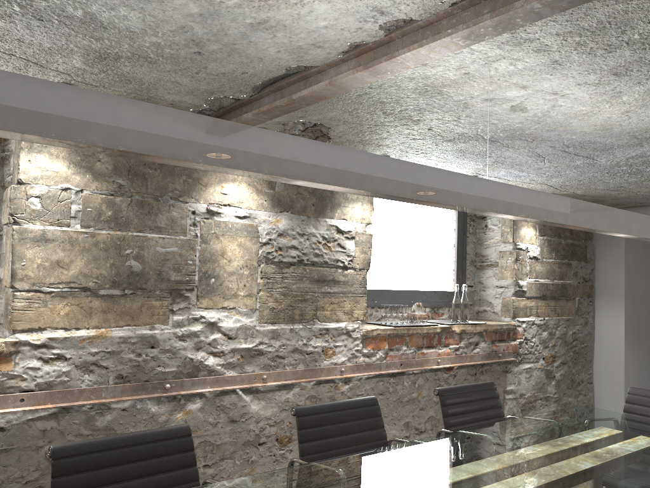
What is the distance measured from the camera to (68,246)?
253 centimetres

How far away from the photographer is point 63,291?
8.26ft

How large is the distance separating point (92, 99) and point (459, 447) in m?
1.91

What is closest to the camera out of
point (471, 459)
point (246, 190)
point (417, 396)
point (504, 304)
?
point (471, 459)

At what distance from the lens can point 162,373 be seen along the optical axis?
2.77 m

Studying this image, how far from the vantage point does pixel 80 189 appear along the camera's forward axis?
2.57m

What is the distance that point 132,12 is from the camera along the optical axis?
168cm

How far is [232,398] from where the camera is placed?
302 cm

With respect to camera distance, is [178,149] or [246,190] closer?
[178,149]

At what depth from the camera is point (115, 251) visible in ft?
8.71

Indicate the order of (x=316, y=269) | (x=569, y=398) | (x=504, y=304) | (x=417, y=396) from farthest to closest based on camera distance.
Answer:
1. (x=569, y=398)
2. (x=504, y=304)
3. (x=417, y=396)
4. (x=316, y=269)

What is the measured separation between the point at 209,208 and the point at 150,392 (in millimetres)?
964

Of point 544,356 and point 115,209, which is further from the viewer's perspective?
point 544,356

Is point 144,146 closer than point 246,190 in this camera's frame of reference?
Yes

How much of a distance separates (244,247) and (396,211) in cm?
165

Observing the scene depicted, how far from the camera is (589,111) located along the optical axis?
2478 millimetres

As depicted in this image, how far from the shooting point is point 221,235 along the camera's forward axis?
9.87ft

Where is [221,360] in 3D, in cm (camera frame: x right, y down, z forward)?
(-55, 62, 298)

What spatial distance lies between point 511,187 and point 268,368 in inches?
69.1

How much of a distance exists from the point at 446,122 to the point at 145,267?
1.62 meters

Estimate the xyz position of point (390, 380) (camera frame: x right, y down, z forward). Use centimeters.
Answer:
(44, 90, 374)

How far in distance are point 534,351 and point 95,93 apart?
445 centimetres

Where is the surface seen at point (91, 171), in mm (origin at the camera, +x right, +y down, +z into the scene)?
(-1080, -336, 2605)
